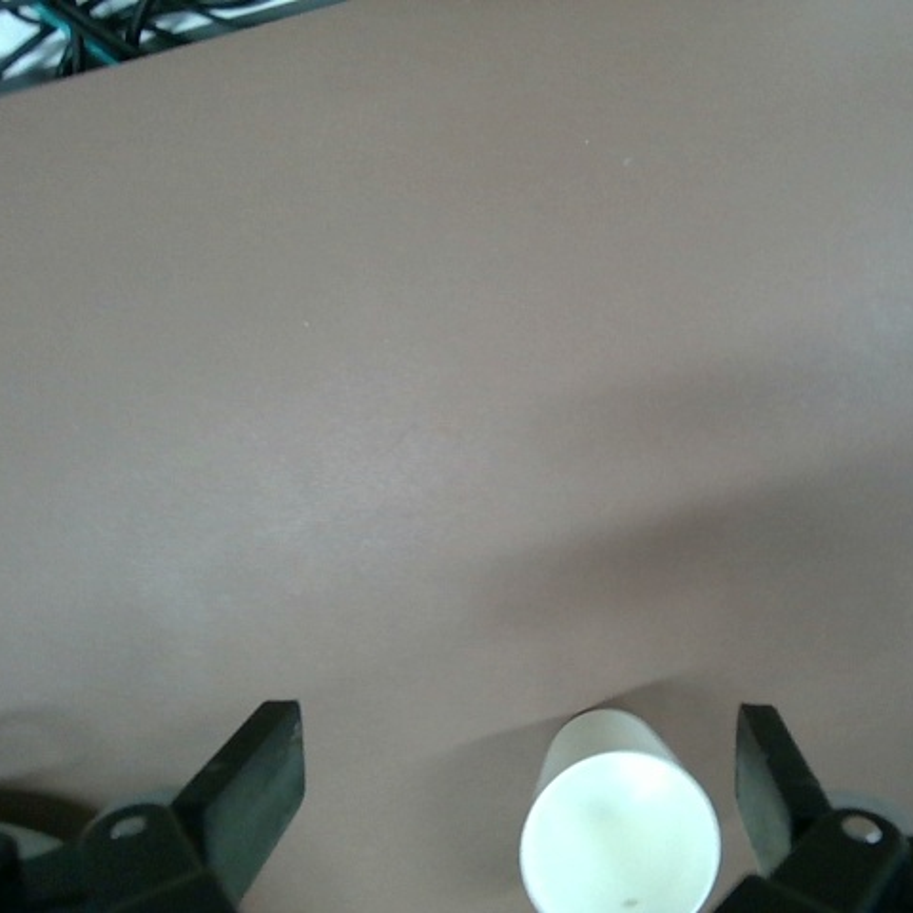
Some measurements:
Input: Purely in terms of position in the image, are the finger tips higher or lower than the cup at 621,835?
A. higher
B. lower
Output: A. higher
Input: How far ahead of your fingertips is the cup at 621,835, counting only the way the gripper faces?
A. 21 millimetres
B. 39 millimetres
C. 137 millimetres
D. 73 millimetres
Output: C. 137 millimetres
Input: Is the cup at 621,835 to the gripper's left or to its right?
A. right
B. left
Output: A. right
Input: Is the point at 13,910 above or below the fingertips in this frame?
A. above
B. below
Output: B. below
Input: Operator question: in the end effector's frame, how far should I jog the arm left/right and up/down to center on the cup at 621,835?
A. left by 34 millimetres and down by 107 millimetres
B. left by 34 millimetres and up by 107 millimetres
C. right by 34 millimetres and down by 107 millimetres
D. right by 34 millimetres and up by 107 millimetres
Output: C. right by 34 millimetres and down by 107 millimetres
